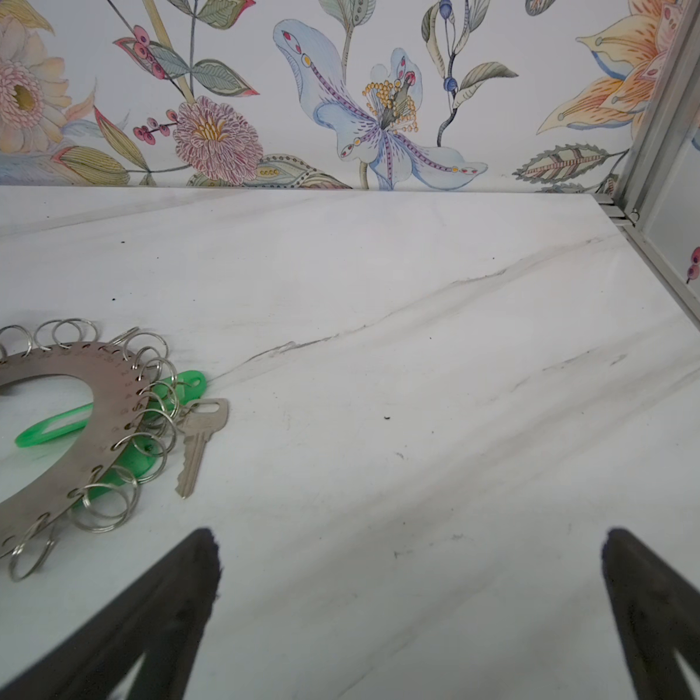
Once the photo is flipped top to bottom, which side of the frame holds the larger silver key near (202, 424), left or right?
Left

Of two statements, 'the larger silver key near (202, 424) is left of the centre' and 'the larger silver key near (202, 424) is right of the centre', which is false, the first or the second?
The second

